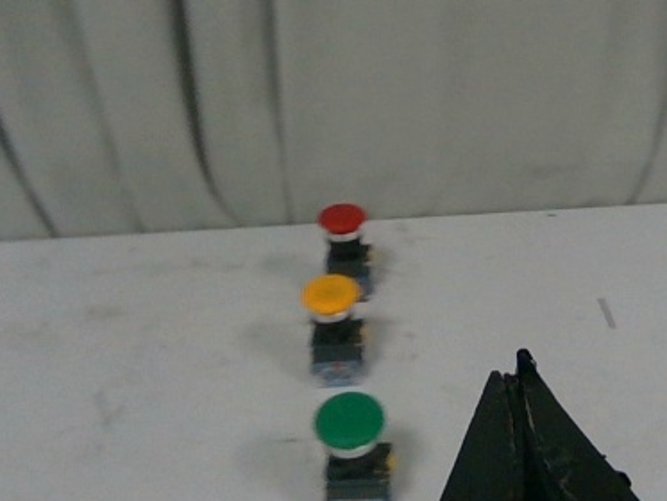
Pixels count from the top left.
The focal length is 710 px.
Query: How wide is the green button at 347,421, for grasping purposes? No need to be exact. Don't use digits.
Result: Four centimetres
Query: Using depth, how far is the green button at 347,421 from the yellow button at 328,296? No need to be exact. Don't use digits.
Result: Eleven centimetres
